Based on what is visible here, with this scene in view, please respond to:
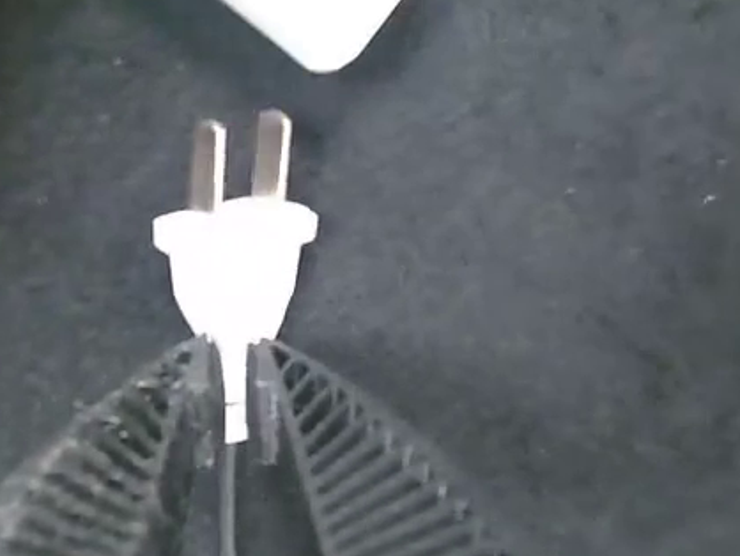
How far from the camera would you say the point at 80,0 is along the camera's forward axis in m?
0.117

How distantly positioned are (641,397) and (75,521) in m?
0.096

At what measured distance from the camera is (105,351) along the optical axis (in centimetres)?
12.8

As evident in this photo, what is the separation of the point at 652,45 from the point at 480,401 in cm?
6.4

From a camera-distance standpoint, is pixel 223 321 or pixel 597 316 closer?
pixel 223 321

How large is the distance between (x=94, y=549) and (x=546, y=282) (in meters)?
0.083

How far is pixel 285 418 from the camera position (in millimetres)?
108

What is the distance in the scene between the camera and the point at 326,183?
12.8cm

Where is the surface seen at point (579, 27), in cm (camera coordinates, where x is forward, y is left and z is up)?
(13.0, -3.3, 4.0)

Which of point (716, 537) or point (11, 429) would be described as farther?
point (716, 537)

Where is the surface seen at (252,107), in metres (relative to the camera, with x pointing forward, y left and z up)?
(0.124, 0.018, 0.027)

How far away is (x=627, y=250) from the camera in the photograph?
13.8 cm

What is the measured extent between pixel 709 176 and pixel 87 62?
101 mm

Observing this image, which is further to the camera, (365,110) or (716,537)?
(716,537)

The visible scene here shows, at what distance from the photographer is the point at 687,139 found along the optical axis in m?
0.136

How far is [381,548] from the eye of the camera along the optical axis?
8.9 cm

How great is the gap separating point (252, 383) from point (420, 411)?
34 mm

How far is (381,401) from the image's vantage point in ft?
0.446

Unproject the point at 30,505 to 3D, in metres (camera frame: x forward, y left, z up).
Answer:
(0.088, 0.038, -0.025)

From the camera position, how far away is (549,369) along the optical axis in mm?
139

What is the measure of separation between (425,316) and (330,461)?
0.040 metres
